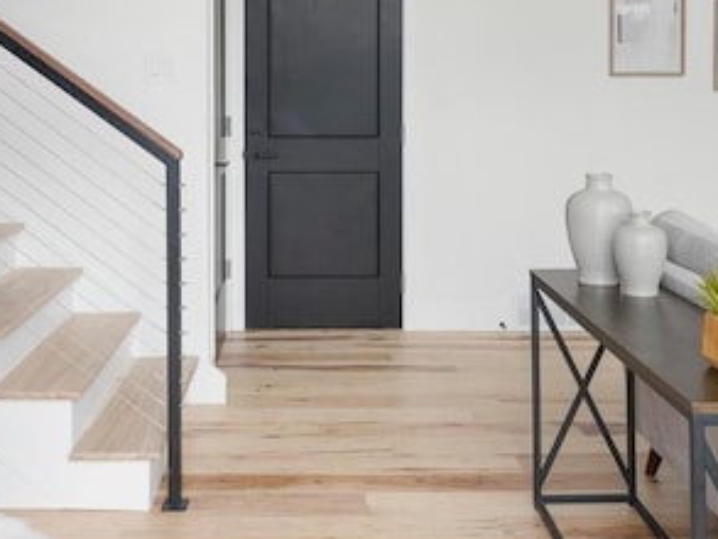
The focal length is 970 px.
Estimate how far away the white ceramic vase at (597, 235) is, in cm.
289.8
